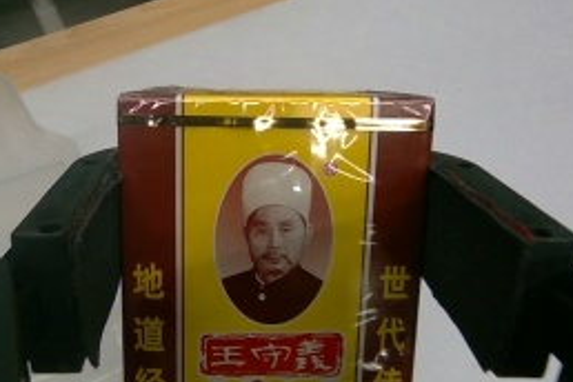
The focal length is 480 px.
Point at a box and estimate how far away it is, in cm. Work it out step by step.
Pixel: (272, 189)
Edge pixels: (125, 254), (418, 254)
Size in pixels = 418 - 125 = 293 px
Real size ≈ 5.4 cm
Depth = focal length · real size / size in pixels = 480 · 5.4 / 293 = 8.8 cm
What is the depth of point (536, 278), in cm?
6.6
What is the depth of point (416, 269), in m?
0.090
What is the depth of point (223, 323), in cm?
9.0
